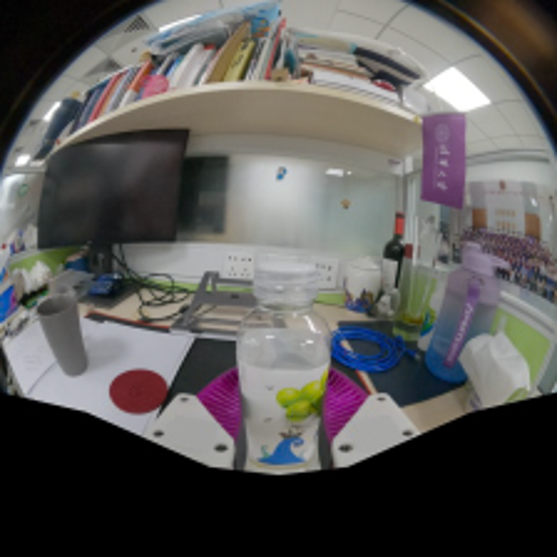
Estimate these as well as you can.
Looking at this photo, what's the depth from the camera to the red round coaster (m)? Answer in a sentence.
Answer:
Relative to the camera, the red round coaster sits at a depth of 0.200 metres.
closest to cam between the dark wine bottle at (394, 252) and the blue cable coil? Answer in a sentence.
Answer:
The nearer to the camera, of the dark wine bottle at (394, 252) and the blue cable coil, is the blue cable coil.
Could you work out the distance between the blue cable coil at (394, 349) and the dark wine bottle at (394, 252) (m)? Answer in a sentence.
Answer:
A straight line from the blue cable coil at (394, 349) to the dark wine bottle at (394, 252) would be 0.284 metres long.
